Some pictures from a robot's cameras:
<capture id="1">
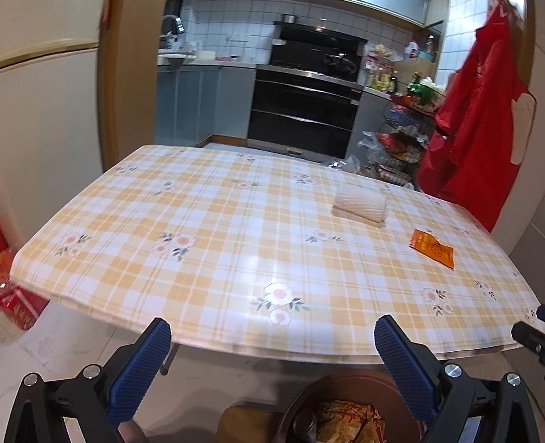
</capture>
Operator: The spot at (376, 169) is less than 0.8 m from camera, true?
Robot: Nope.
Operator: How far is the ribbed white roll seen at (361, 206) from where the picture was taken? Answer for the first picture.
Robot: Roughly 0.52 m from the viewpoint.
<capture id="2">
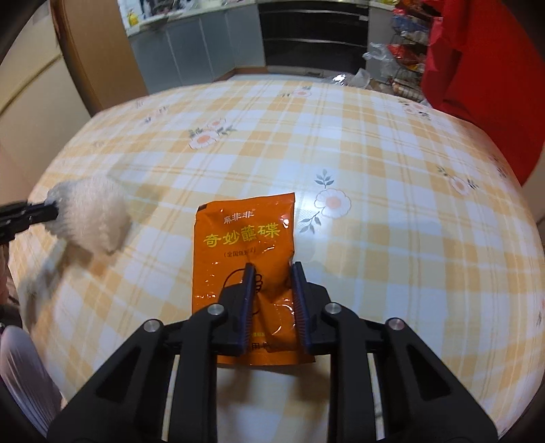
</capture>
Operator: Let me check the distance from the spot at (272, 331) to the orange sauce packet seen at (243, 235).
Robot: About 0.06 m apart.
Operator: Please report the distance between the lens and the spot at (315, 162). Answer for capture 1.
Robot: Estimated at 2.27 m.
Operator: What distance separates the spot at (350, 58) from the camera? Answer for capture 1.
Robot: Close to 2.04 m.
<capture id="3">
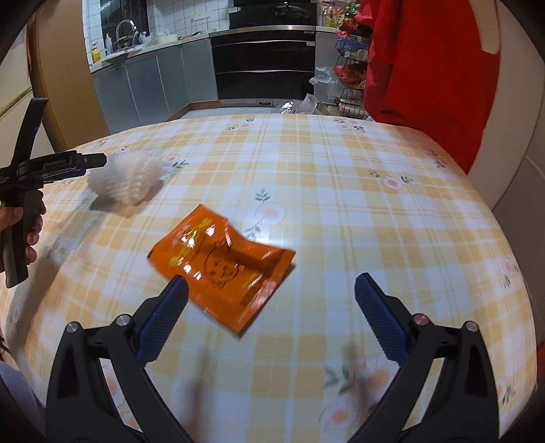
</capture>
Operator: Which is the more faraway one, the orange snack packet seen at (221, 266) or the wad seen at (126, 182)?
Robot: Looks like the wad.
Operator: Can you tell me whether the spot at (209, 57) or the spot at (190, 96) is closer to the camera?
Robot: The closer one is the spot at (209, 57).
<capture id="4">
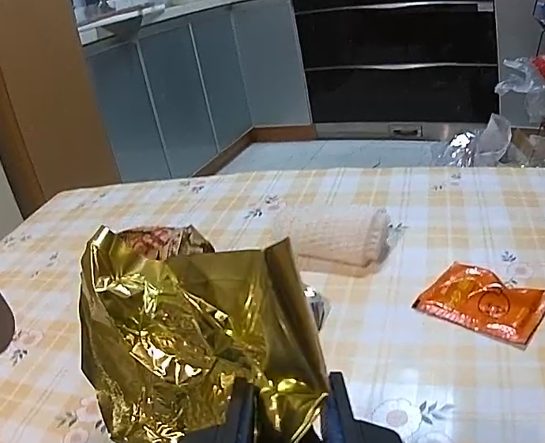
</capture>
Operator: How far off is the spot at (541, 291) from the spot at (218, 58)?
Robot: They're about 2.01 m apart.
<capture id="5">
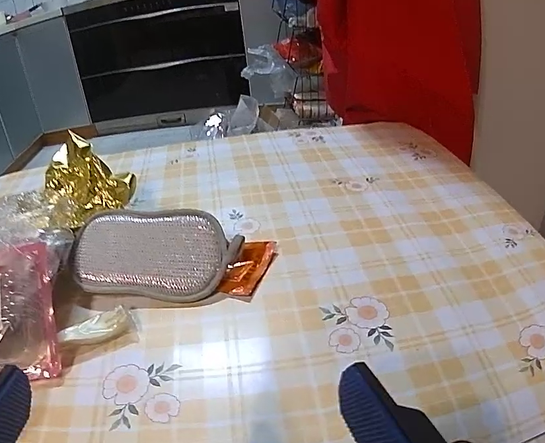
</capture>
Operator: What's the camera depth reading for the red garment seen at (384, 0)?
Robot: Roughly 0.59 m from the viewpoint.
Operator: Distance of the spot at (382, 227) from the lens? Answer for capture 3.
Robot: That's 0.19 m.
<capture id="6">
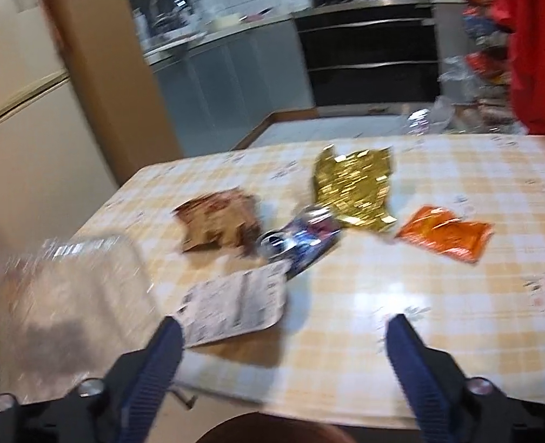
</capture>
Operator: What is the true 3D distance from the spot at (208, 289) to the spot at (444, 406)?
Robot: approx 0.40 m
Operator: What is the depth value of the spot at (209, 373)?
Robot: Estimated at 0.34 m.
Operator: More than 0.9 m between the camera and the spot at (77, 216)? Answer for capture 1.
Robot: Nope.
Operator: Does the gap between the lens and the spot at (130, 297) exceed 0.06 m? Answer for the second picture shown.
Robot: Yep.
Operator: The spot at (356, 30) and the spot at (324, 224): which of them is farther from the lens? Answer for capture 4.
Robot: It would be the spot at (356, 30).
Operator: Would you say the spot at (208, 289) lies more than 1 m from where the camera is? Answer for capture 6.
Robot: Nope.
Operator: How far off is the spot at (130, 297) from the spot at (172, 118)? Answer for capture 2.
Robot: 0.29 m
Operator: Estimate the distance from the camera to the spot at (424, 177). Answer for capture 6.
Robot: 0.53 m, roughly.
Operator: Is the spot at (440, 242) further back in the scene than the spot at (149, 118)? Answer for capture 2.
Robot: Nope.
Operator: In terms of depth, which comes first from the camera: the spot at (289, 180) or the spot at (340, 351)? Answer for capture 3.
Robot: the spot at (340, 351)
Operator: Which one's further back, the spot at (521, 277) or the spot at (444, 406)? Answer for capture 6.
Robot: The farther one is the spot at (521, 277).
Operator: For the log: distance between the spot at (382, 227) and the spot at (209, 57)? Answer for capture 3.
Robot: Best guess: 2.02 m.
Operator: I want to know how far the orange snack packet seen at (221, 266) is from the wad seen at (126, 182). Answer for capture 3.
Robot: ~0.16 m
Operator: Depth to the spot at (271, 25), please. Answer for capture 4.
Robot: It's 2.19 m away.
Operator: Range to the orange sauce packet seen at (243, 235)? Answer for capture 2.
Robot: 0.13 m, roughly.
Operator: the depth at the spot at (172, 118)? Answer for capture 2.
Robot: 0.30 m.
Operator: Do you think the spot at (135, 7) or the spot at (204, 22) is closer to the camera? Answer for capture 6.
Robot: The spot at (135, 7) is closer.
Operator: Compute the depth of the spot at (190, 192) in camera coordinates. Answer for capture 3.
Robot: Maybe 0.24 m.
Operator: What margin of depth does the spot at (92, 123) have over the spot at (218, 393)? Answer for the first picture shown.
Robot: Around 0.15 m, I think.
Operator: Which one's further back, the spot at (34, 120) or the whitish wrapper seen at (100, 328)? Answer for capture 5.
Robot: The spot at (34, 120).
